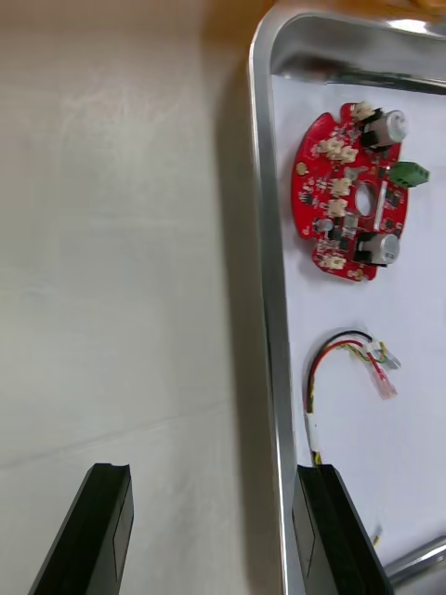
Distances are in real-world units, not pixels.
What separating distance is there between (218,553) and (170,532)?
0.033 metres

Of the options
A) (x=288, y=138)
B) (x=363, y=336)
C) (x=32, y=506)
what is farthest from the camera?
(x=363, y=336)

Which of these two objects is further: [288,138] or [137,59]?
[288,138]

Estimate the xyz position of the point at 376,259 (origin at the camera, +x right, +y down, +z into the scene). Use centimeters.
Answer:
(8.4, -1.9, 19.0)

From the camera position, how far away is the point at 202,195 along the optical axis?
18.0 centimetres

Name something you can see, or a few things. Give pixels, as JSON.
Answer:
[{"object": "board", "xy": [357, 191]}]

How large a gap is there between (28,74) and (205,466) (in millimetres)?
199

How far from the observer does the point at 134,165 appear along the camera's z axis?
0.551ft

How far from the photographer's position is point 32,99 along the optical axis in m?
0.151

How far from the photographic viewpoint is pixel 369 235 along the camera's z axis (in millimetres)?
192

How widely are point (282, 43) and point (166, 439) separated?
0.198 meters

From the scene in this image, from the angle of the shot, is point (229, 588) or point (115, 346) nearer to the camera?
point (115, 346)

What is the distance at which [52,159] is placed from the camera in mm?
155

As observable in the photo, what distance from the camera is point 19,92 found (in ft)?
0.490

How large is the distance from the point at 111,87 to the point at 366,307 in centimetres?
18.0

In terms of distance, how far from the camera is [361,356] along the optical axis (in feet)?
0.730

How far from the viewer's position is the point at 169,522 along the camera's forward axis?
186 mm

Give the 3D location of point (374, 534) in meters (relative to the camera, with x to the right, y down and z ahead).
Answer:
(0.105, 0.155, 0.237)
